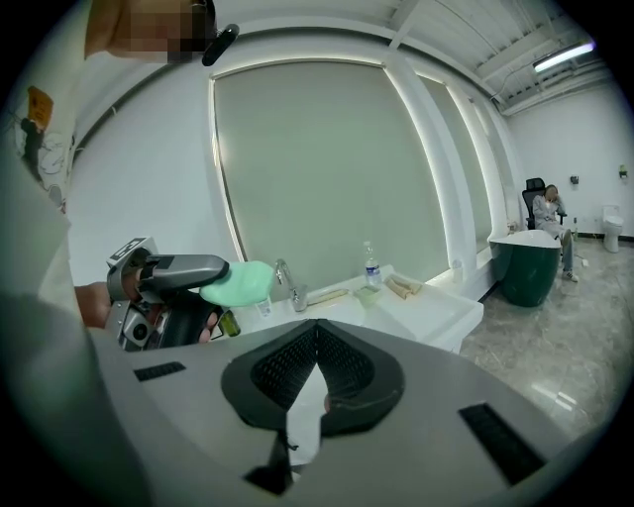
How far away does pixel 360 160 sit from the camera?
2.908 ft

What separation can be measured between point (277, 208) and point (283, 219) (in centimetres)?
7.3

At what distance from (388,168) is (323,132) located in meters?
0.51

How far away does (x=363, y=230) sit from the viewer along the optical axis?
3.091 ft

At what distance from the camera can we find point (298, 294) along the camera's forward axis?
2.038 feet

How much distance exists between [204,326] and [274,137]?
40.87 inches

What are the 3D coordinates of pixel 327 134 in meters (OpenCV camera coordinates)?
(0.065, -0.765, 0.833)

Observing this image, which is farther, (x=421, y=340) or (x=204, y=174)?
(x=204, y=174)

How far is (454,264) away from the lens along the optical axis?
97.2 cm

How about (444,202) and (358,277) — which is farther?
(444,202)

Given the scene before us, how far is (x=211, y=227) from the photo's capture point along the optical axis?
611mm

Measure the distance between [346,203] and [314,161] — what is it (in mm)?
326

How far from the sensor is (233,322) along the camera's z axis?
55.5 cm

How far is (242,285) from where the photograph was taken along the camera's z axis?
0.13 metres

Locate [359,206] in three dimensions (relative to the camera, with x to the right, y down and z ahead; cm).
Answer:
(26.7, -28.8, 92.0)

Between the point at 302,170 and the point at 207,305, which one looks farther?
the point at 302,170

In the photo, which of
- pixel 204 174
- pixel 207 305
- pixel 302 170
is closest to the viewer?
pixel 207 305

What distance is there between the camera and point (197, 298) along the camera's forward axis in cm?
13.7

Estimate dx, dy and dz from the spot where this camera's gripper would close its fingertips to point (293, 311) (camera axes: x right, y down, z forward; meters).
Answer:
(-0.098, 0.213, 0.528)

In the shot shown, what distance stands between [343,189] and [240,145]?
2.326 ft

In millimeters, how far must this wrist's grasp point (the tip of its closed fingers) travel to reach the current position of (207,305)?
120

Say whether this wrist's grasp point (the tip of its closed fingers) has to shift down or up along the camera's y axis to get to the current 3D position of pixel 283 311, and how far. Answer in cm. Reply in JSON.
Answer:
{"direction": "down", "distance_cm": 21.6}

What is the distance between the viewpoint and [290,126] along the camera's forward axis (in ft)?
2.59

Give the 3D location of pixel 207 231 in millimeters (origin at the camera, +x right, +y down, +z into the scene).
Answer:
(-514, -95, 609)

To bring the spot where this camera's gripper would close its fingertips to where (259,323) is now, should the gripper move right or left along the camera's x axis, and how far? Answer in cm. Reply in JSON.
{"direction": "left", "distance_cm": 24.9}

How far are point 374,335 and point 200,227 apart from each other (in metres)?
0.80

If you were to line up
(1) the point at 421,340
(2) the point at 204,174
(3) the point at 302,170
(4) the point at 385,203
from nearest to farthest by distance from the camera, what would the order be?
(1) the point at 421,340
(2) the point at 204,174
(3) the point at 302,170
(4) the point at 385,203
